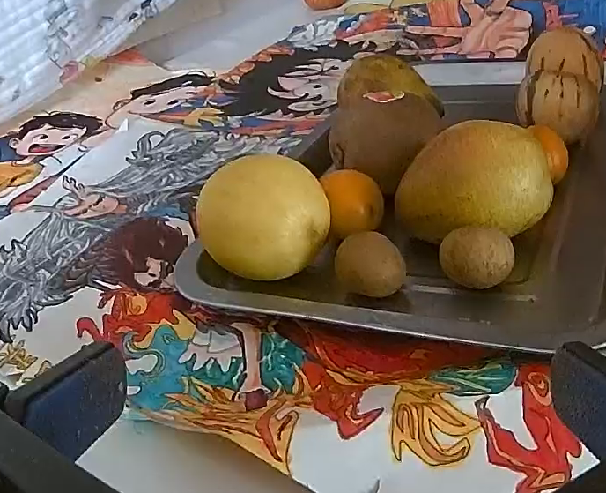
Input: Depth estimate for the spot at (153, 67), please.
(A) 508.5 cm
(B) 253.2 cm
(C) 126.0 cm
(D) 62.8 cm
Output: D
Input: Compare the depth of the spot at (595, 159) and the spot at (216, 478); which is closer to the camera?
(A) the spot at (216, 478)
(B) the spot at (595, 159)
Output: A
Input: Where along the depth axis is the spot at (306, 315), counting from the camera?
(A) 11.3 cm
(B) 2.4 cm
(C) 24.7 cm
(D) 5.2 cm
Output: C
